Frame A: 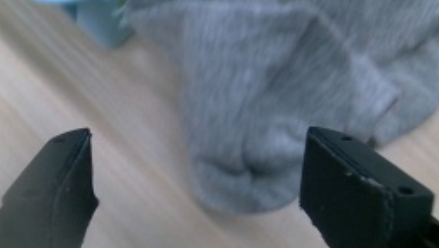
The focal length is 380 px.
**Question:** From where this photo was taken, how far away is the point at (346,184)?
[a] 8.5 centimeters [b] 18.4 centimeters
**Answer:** a

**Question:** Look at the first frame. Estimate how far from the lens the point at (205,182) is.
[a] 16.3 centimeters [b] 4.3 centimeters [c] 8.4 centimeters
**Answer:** a

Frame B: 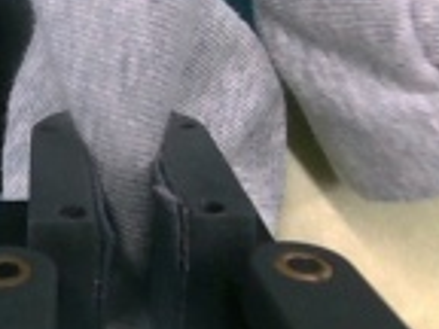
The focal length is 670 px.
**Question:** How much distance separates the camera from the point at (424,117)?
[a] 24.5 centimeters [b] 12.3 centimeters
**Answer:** b

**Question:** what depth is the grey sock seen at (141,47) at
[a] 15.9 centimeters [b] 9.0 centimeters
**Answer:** b

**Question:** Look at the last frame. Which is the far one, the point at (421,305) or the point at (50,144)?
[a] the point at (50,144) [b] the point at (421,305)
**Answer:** b

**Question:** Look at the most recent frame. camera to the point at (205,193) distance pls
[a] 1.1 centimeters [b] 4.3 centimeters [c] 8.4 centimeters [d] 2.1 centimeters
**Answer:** c

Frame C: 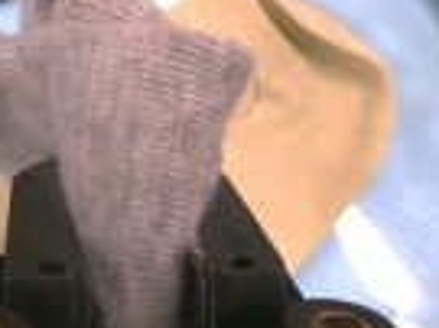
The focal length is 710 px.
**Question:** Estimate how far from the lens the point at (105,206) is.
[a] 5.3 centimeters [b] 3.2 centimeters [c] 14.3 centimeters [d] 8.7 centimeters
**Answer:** d

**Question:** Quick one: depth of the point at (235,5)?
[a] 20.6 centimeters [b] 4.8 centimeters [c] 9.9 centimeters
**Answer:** a

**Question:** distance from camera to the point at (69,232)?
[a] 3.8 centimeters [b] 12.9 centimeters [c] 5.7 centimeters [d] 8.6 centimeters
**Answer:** d

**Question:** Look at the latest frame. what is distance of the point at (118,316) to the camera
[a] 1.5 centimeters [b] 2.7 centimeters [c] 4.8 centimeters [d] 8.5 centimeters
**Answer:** d

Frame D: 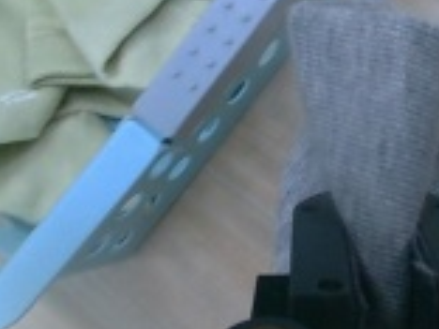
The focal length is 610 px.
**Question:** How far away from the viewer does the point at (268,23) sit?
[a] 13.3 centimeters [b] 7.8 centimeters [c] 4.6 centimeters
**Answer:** a

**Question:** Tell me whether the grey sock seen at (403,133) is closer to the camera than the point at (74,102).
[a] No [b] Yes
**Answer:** b

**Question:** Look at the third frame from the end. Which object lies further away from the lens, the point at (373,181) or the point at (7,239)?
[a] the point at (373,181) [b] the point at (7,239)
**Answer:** a

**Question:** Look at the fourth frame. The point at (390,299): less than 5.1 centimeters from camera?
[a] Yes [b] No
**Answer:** b

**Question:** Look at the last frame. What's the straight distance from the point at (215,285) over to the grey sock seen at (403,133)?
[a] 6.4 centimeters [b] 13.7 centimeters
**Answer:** b

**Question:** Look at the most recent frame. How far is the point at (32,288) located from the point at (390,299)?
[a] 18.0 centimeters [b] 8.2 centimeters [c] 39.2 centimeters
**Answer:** b

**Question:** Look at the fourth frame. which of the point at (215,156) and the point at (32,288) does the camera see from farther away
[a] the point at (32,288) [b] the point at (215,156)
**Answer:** b

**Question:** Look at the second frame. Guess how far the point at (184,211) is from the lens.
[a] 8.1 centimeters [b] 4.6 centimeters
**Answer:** a

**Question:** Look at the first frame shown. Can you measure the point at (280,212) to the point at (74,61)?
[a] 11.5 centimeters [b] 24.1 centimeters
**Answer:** a

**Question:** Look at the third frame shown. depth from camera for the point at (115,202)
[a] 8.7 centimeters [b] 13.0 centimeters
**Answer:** a

